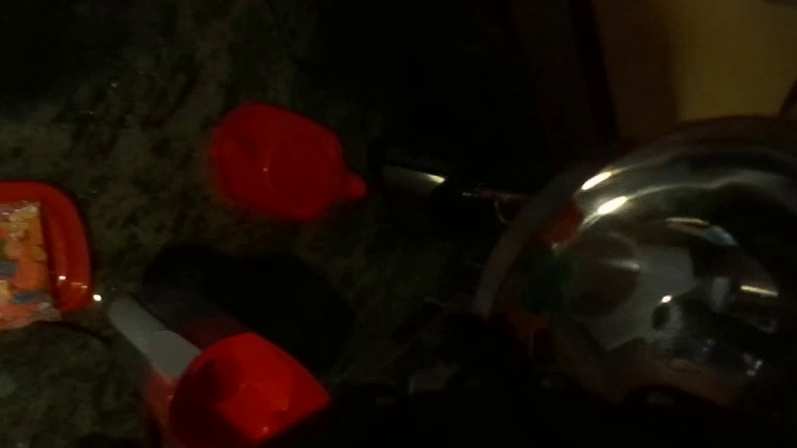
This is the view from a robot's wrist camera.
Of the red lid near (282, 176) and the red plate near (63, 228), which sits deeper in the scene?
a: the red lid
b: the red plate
a
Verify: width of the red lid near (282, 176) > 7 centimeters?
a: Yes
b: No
a
